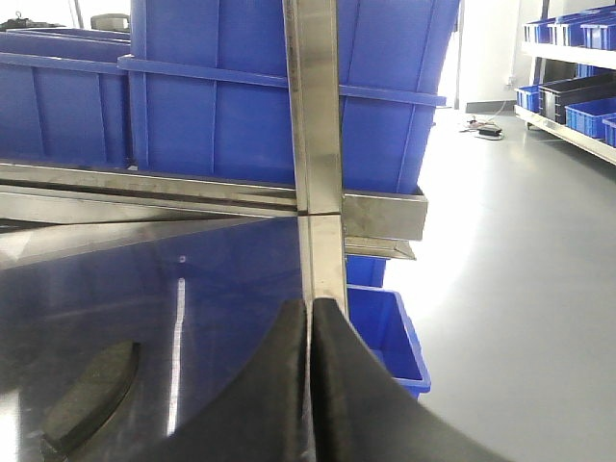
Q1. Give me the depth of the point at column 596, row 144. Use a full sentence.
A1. Seen from the camera, the point at column 596, row 144 lies at a depth of 3076 mm.

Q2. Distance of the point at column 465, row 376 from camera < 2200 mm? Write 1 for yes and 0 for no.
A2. 1

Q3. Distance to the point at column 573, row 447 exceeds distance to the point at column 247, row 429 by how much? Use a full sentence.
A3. From the viewpoint, the point at column 573, row 447 is farther than the point at column 247, row 429 by approximately 1189 mm.

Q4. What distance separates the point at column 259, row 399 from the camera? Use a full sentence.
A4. Measured from the camera, the point at column 259, row 399 is 75 mm away.

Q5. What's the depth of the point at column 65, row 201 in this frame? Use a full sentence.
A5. The z-distance from the camera to the point at column 65, row 201 is 670 mm.

